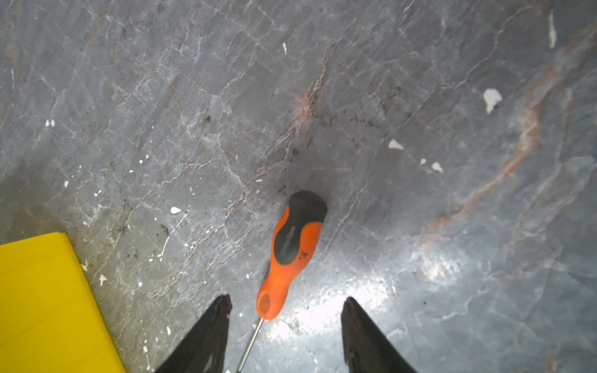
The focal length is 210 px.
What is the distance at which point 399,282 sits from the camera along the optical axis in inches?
4.89

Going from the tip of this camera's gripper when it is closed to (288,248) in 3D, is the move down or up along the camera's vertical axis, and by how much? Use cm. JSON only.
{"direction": "up", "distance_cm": 1.9}

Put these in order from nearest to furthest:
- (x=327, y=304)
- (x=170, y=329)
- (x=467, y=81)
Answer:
(x=467, y=81) → (x=327, y=304) → (x=170, y=329)

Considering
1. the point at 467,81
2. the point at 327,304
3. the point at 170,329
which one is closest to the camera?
the point at 467,81

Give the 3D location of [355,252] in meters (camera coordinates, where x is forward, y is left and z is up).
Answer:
(0.129, -0.042, -0.039)

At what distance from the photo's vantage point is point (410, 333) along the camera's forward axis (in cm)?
12.6

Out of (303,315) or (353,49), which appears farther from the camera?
(303,315)

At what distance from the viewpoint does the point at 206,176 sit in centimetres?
15.0

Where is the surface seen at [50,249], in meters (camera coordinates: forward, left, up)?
(0.180, 0.205, -0.051)

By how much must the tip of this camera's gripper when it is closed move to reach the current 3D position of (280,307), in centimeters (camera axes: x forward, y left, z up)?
(4.5, 0.4, -2.6)

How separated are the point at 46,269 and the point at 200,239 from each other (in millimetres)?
139

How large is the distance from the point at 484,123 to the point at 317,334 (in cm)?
15.2

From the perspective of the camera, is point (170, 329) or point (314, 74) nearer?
point (314, 74)

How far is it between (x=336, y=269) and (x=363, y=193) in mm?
49

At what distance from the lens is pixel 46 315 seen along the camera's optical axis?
0.538ft

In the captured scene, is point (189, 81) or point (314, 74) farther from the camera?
point (189, 81)

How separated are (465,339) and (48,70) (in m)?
0.358

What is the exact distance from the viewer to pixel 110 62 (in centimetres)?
16.0

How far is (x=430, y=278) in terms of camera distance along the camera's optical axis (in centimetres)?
11.9

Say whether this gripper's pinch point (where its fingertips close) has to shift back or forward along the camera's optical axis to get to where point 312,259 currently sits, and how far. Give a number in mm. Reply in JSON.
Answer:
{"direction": "forward", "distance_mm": 42}

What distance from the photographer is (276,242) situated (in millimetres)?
119

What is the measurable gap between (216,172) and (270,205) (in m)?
0.045

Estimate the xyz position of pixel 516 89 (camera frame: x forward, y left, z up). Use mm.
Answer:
(100, -109, 43)

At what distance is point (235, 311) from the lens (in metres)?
0.157

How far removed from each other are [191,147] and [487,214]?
0.182 m

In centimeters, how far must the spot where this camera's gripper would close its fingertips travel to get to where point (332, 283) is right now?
5.2

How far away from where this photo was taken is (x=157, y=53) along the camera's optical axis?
5.85 inches
